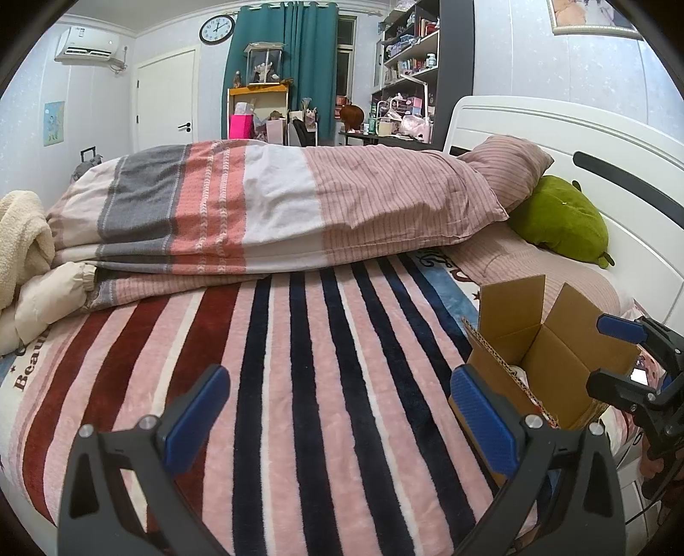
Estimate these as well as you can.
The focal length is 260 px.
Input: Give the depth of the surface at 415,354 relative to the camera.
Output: approx. 38.9 cm
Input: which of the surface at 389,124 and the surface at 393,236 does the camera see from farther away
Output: the surface at 389,124
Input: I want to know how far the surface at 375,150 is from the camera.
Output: approx. 61.0 cm
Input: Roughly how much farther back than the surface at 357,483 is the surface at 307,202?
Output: approx. 29.7 cm
